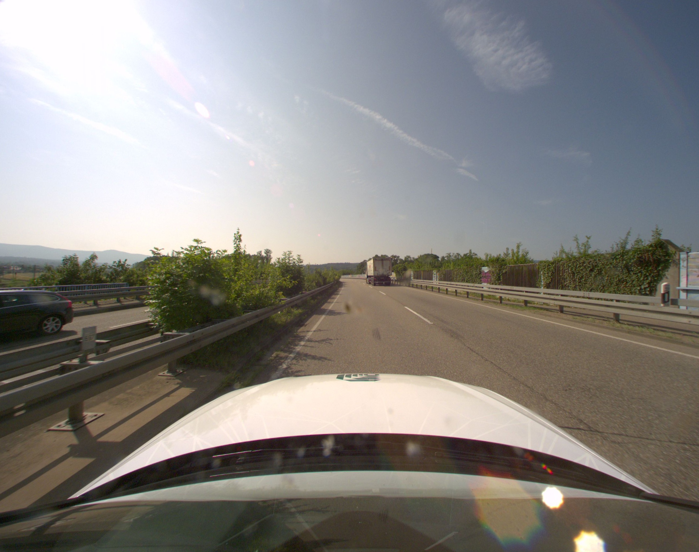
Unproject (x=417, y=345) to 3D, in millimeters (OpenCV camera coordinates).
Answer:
(1371, 1533, 5677)

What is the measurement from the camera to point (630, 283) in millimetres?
9686

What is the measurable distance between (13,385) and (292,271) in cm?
970

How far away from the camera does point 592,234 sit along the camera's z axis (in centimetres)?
1169

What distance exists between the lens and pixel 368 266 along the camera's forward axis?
43.0m

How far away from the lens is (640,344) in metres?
5.33

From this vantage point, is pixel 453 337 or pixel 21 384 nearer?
pixel 21 384

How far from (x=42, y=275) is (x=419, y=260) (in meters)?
42.8

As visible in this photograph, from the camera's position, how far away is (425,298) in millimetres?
16420

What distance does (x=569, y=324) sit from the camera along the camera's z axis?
7512 mm

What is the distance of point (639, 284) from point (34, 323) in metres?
19.9

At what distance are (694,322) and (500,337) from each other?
12.6 feet

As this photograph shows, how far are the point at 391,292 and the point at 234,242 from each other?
16.5m

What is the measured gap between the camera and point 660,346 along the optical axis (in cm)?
520

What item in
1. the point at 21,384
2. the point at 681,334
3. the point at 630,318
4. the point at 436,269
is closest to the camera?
the point at 21,384

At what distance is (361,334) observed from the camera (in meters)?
6.88

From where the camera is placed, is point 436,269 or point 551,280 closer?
point 551,280

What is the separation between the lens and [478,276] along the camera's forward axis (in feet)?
70.4

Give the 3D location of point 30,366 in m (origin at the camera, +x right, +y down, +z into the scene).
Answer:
(-3.87, 1.08, 3.12)

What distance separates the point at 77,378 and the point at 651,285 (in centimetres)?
1439

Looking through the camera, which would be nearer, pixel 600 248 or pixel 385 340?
pixel 385 340

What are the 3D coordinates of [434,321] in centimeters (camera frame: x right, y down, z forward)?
(258, 149, 839)

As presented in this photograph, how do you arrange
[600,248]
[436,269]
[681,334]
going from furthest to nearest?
[436,269] → [600,248] → [681,334]
